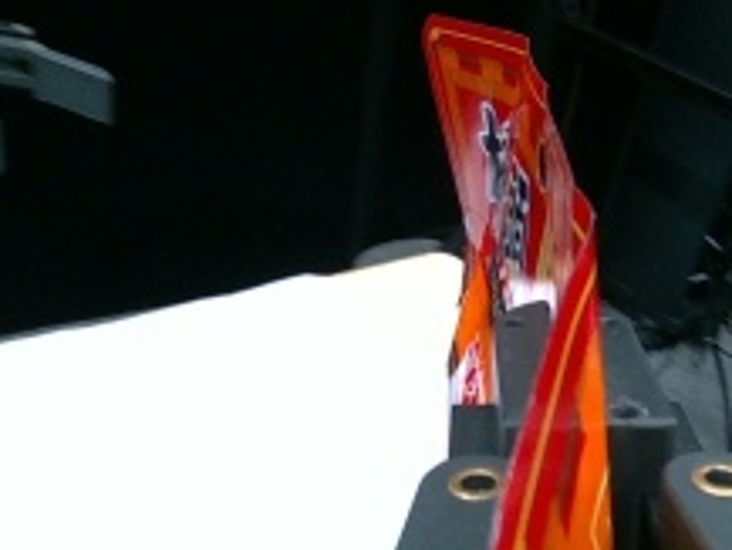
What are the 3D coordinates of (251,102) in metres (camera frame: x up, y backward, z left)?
(0.326, -1.471, 0.209)

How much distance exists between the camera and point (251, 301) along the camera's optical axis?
27.36 inches

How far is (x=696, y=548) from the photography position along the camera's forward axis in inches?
2.30

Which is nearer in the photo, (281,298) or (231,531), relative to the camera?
(231,531)

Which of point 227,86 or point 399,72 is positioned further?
point 399,72

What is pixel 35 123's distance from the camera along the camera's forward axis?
1325 mm

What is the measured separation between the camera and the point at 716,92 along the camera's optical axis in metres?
1.168

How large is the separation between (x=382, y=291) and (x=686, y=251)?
117.6 cm

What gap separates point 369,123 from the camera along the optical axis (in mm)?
1597

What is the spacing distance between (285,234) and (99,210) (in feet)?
1.229

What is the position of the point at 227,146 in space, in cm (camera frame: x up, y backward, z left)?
(24.6, -149.8, 25.7)

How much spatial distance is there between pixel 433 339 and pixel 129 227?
0.980m

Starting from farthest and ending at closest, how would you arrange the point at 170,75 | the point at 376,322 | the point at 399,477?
the point at 170,75 > the point at 376,322 > the point at 399,477

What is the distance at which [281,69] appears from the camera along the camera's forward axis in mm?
1460

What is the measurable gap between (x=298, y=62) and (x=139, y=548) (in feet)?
3.784

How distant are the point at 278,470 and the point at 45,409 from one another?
6.76 inches

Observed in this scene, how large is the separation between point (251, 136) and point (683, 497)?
1.495 m

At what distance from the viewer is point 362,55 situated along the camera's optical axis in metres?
1.514

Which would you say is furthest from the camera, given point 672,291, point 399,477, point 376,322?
point 672,291

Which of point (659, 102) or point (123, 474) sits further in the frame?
point (659, 102)

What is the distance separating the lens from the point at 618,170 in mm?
1597

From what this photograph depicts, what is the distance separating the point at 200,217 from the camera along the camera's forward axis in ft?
5.099

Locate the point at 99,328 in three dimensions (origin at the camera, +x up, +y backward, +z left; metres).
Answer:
(-0.045, -0.641, 0.212)
